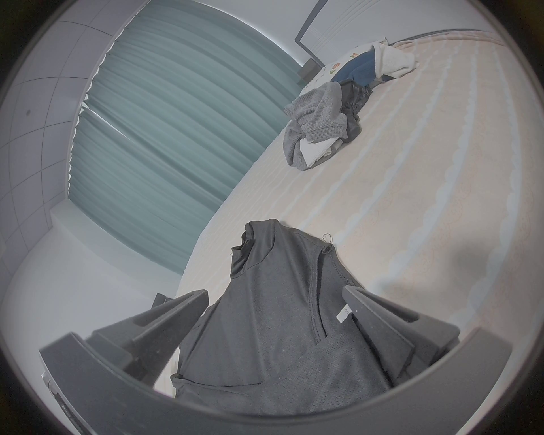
Between pixel (238,300) and pixel (281,126), which is nearer the lens?
A: pixel (281,126)
B: pixel (238,300)
Answer: B
How far away does pixel (263,292) sit from the point where this was shot?
A: 22.4cm
B: 34.4cm
C: 14.6cm
D: 52.8cm
Answer: A
Which is farther out, pixel (282,177) or pixel (221,95)?
A: pixel (282,177)
B: pixel (221,95)
Answer: B
From where this photo was taken, how far away is pixel (224,277)?
A: 184.2cm
B: 39.2cm
C: 399.0cm
D: 85.0cm
Answer: B
